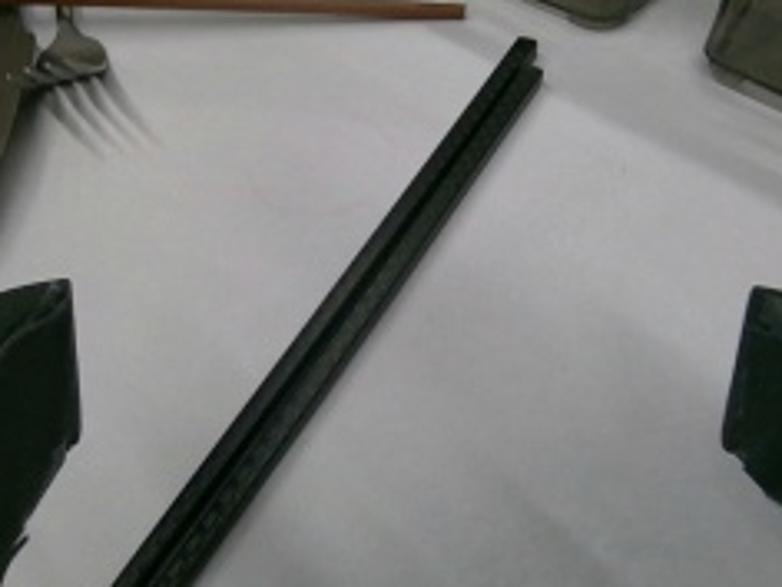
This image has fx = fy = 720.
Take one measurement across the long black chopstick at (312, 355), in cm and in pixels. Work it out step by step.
Physical size ≈ 1.1 cm
Edges: (295, 343), (337, 374)
Size in pixels = sqrt((337 - 295)^2 + (374 - 343)^2) = 52 px
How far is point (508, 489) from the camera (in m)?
0.129
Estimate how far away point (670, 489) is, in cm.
12.6
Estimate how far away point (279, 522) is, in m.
0.130
